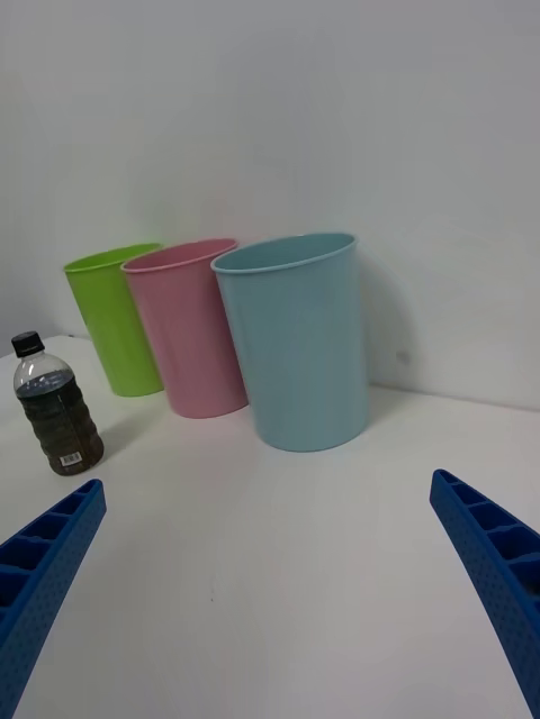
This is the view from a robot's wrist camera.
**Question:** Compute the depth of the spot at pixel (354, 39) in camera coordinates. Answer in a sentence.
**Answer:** The camera sees the spot at pixel (354, 39) at a depth of 443 millimeters.

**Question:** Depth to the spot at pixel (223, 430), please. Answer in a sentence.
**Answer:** Measured from the camera, the spot at pixel (223, 430) is 589 millimeters away.

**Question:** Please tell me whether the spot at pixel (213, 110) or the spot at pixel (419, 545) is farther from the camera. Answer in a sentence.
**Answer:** Between the spot at pixel (213, 110) and the spot at pixel (419, 545), the object deeper in the scene is the spot at pixel (213, 110).

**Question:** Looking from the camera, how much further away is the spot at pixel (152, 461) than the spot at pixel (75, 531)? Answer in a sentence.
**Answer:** How much farther the spot at pixel (152, 461) is than the spot at pixel (75, 531) from the camera: 429 millimeters.

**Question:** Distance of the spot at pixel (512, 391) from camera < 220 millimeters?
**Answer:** Nope.

